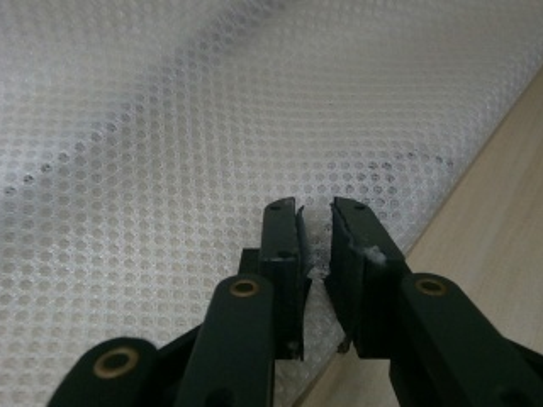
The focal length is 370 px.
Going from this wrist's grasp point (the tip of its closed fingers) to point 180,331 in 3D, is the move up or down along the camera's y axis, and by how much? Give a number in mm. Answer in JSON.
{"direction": "down", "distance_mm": 24}

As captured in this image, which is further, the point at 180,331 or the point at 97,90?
the point at 97,90

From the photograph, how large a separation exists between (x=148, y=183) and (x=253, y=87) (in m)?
0.055

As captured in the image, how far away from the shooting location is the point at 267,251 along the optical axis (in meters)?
0.078

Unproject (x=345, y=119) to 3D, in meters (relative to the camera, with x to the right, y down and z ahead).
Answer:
(0.026, -0.030, 0.130)

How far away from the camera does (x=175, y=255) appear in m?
0.096

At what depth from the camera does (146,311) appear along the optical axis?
8.9 centimetres

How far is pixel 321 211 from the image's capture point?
10.4 centimetres

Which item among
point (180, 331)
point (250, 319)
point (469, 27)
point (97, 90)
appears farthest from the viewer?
point (469, 27)

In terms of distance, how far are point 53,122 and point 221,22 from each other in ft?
0.233

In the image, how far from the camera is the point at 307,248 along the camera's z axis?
0.095m

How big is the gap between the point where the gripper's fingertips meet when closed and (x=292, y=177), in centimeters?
1.7

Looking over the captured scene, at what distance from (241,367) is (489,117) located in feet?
0.425

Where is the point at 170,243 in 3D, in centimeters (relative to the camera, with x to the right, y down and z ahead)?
(-2.6, 1.0, 9.7)

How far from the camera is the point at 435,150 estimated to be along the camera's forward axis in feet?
0.392

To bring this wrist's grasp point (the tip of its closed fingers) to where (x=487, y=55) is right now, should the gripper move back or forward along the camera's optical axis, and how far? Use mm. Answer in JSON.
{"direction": "forward", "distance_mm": 44}

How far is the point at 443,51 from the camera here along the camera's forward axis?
157mm

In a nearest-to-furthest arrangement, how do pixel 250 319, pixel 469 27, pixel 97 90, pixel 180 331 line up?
pixel 250 319 < pixel 180 331 < pixel 97 90 < pixel 469 27

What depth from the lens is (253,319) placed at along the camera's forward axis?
2.42 inches

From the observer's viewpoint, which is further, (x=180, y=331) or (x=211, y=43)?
(x=211, y=43)

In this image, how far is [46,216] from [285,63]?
0.324ft

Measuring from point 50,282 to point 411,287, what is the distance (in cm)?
8.3

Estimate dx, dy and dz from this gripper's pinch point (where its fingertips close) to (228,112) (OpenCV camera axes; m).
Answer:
(-0.029, -0.038, 0.016)

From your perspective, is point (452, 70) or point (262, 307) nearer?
point (262, 307)

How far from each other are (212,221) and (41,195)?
4.5 centimetres

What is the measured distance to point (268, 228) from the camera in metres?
0.087

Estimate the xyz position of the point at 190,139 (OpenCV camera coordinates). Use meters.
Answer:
(-0.026, -0.021, 0.120)
